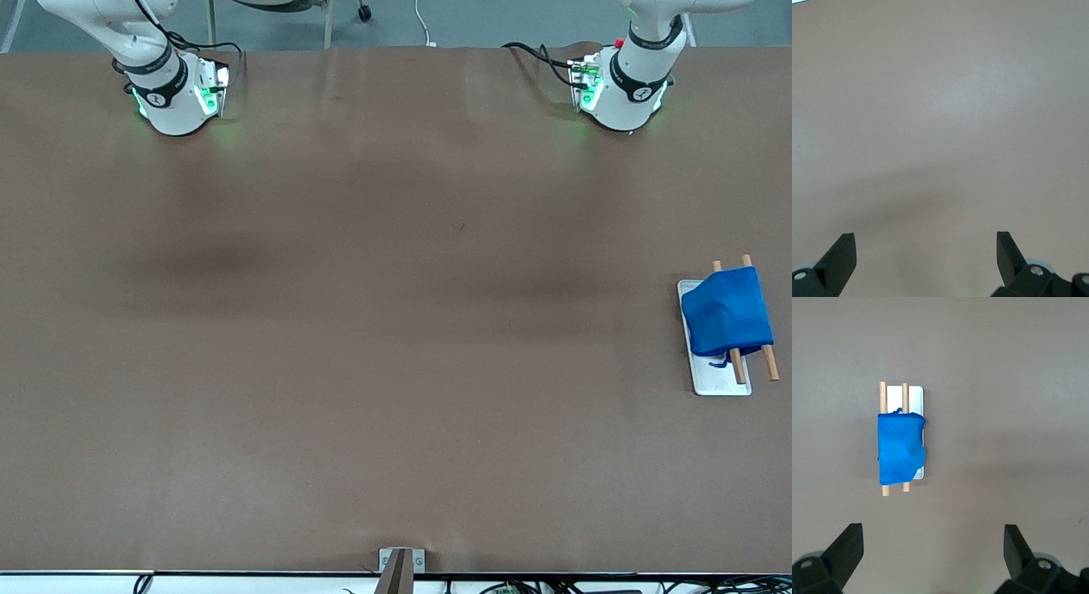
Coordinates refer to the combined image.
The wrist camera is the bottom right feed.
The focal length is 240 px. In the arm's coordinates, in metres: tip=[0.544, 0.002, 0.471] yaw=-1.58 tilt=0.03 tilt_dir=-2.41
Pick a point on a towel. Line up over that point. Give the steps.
Towel: pixel (899, 448)
Going straight down, the gripper lands at: (940, 451)
Error right in the picture ≈ -0.086 m
Error up in the picture ≈ 0.023 m
Picture right, in the arm's axes = (cos(yaw), sin(yaw)) = (cos(-1.58), sin(-1.58)) = (-0.009, -1.000)
Picture up, in the arm's axes = (-sin(yaw), cos(yaw)) = (1.000, -0.009)
Move = error right * picture right + error up * picture up = -0.086 * (-0.009, -1.000) + 0.023 * (1.000, -0.009) = (0.024, 0.086) m
Goal = tip + move = (0.544, 0.002) + (0.024, 0.086) = (0.568, 0.088) m
Length of the move = sqrt(0.024^2 + 0.086^2) = 0.089 m
Lined up before moving (within 0.02 m)? 0.089 >= 0.02, so no
